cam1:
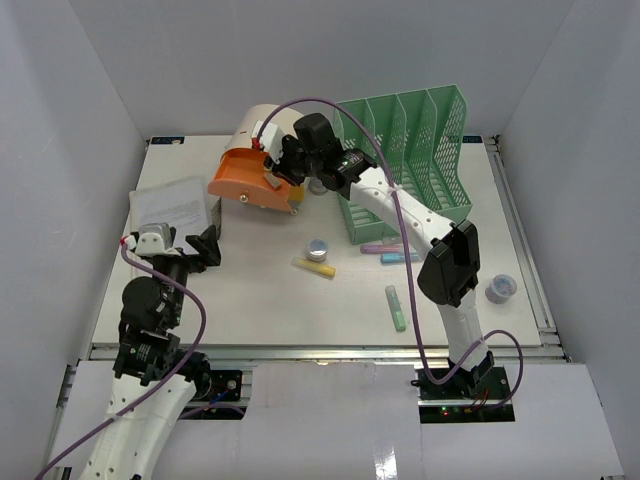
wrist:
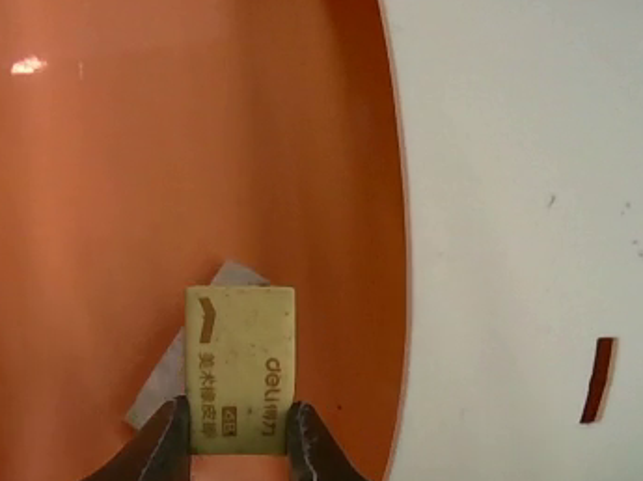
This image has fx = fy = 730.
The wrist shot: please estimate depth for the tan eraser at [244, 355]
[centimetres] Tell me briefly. About 14.2 centimetres.
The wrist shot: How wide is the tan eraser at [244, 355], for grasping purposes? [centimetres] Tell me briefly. Maybe 2.1 centimetres.
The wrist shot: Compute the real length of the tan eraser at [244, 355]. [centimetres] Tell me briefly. It's 3.3 centimetres long.
